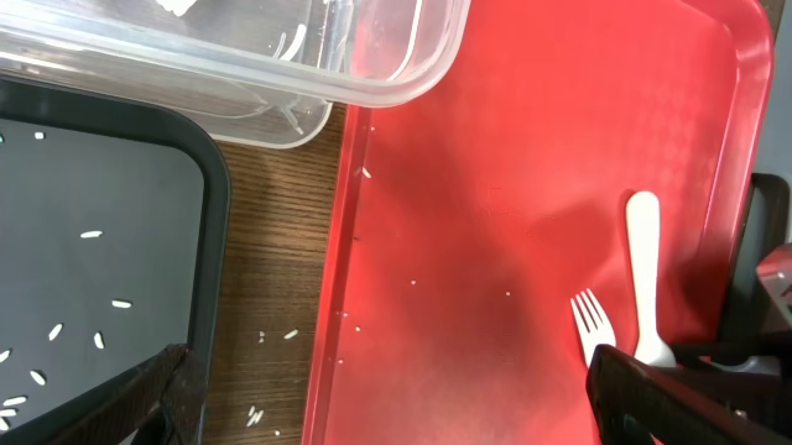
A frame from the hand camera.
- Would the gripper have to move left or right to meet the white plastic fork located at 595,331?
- right
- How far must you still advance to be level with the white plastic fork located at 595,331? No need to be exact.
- around 13 cm
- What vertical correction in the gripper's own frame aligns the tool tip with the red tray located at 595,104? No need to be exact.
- 3 cm up
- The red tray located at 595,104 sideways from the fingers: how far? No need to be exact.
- 12 cm to the right
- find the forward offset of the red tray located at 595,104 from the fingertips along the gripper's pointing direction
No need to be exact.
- around 18 cm
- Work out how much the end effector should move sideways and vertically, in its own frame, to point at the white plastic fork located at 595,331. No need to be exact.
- 13 cm to the right, 10 cm down
